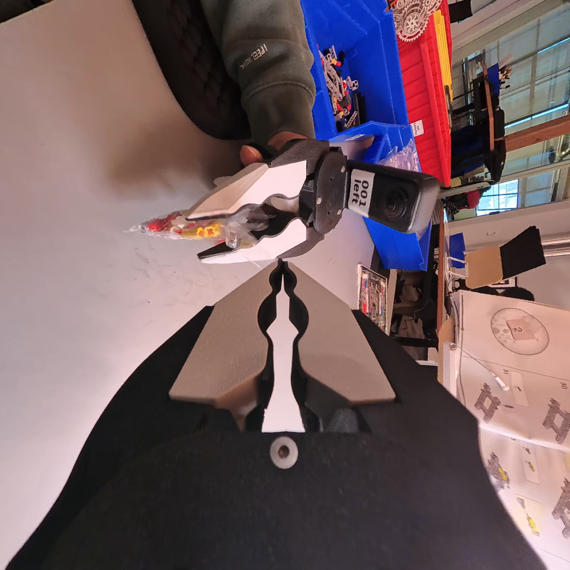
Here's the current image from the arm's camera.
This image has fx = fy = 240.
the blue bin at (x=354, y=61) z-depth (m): 0.53
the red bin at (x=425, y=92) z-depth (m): 0.60
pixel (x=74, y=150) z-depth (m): 0.17
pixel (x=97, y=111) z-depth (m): 0.18
